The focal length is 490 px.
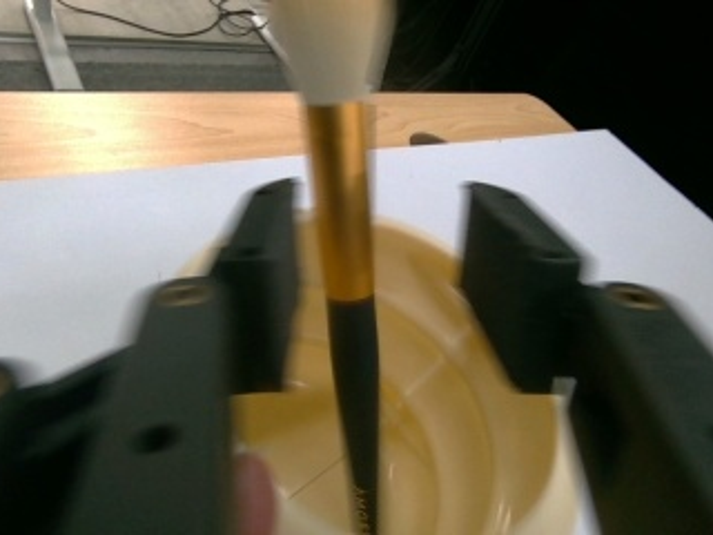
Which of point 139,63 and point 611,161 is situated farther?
point 139,63

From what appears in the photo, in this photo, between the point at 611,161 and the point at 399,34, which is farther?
the point at 399,34

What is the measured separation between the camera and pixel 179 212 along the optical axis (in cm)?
23.8

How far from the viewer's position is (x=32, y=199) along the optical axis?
0.21 metres

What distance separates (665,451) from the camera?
0.185 ft

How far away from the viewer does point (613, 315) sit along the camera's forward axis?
7.6 centimetres

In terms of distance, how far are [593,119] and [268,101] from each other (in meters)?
1.10

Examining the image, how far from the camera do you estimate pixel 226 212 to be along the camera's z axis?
0.25 metres

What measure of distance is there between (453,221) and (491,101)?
28.0 centimetres

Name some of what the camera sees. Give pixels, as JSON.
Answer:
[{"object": "brush", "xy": [344, 235]}]

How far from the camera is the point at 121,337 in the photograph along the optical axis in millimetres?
186

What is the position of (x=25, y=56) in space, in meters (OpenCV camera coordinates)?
(-0.873, -0.556, 1.263)

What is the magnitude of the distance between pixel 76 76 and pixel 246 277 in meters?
1.44

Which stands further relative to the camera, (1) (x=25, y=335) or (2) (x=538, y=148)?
(2) (x=538, y=148)

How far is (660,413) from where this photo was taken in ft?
0.19

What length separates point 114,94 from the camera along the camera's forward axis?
31.6 cm

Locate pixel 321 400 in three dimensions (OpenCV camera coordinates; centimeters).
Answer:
(-1.4, 5.3, 19.2)

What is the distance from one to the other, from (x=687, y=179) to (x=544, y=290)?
120.9 cm
